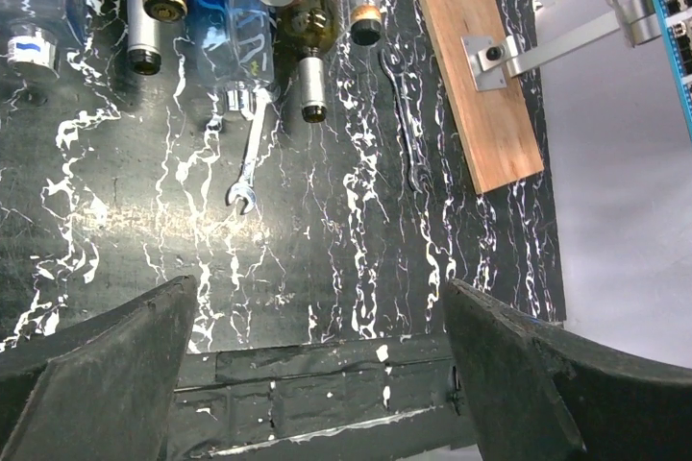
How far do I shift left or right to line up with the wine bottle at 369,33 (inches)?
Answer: Right by 1.7in.
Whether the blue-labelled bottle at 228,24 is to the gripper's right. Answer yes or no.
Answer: No.
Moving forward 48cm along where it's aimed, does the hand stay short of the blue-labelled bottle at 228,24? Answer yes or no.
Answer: No.
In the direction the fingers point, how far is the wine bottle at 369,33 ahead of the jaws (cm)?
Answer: 30.2cm.
